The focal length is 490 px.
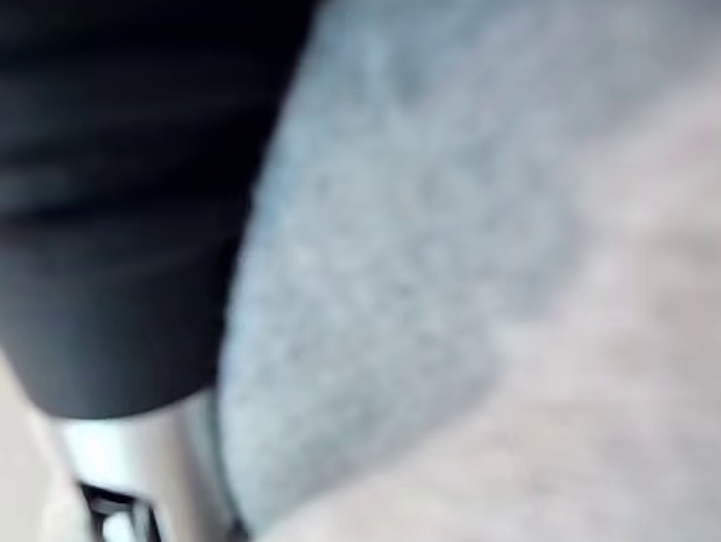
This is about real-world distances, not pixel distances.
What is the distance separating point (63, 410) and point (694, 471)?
0.276 ft

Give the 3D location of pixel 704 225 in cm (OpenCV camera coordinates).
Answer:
(5.1, -0.6, 8.2)

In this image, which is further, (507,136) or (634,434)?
(507,136)

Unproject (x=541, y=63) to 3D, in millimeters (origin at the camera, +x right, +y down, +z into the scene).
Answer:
(32, -37, 97)

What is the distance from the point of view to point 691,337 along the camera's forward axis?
7.7 cm

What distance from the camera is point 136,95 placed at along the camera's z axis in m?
0.081

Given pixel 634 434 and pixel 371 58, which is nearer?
pixel 634 434

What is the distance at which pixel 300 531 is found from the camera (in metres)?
0.062

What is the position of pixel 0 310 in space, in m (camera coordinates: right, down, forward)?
(-0.055, 0.006, 0.067)

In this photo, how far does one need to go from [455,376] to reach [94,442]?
6.5 centimetres

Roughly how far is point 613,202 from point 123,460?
9.7cm

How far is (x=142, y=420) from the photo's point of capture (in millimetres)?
84

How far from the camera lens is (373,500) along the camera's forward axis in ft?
0.226

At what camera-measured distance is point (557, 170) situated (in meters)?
0.095

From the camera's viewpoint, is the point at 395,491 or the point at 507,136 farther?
the point at 507,136

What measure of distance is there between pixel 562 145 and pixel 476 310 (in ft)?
0.112

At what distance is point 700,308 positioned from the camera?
0.256 feet

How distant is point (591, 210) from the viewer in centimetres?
9.0

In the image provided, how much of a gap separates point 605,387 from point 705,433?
0.027 metres

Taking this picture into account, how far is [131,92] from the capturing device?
8.1cm

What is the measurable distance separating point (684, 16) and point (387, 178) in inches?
2.11
